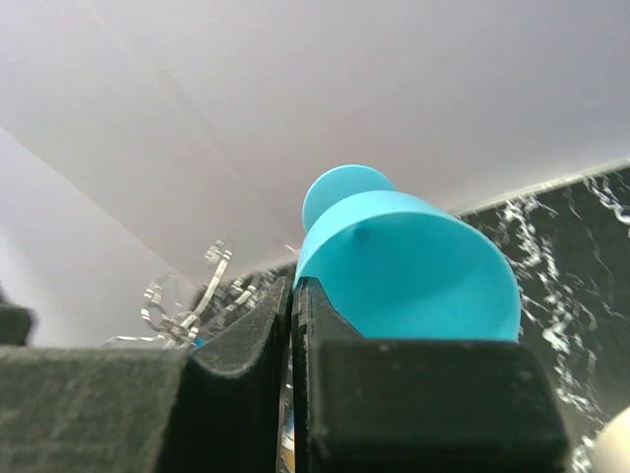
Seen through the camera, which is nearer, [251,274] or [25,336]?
[25,336]

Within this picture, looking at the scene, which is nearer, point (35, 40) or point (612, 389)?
point (612, 389)

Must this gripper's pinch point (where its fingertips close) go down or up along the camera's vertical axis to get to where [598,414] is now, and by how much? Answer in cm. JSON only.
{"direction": "down", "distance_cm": 18.0}

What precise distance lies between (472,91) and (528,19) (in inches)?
4.68

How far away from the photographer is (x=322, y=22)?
59.5 centimetres

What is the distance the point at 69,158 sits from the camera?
2.869ft

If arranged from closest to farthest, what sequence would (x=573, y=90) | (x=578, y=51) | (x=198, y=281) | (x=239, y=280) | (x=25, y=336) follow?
1. (x=25, y=336)
2. (x=578, y=51)
3. (x=573, y=90)
4. (x=239, y=280)
5. (x=198, y=281)

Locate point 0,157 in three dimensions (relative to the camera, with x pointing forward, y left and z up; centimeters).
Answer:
(81.3, 66.9, 17.6)

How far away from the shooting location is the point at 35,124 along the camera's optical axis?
81.9 centimetres

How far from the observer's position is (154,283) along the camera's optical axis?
1047 millimetres

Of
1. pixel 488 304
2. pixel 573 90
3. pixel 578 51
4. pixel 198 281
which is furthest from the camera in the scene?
pixel 198 281

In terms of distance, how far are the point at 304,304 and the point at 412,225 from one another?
9.3 cm

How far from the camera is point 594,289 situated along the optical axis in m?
0.53

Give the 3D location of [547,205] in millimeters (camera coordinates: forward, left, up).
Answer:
(658, -398, 59)

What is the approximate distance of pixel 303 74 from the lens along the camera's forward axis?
2.161ft

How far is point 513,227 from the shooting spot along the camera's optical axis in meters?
0.67

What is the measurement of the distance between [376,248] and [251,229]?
77.3 centimetres

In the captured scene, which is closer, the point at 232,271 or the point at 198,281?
the point at 232,271

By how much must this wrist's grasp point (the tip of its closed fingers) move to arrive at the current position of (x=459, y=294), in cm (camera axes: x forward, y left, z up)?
(1.7, -7.0, -0.6)

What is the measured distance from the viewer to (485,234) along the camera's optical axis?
0.69 m

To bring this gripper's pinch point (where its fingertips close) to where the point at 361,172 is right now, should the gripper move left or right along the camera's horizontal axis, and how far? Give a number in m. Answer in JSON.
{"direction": "right", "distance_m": 0.041}

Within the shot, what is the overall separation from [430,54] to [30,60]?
28.44 inches

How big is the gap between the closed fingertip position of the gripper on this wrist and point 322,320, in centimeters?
5.5

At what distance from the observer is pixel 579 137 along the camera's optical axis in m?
0.64

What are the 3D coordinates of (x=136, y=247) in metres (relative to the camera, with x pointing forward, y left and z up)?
(1.029, 0.478, -0.020)

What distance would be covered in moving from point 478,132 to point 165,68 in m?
0.57

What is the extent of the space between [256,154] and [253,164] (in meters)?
0.03
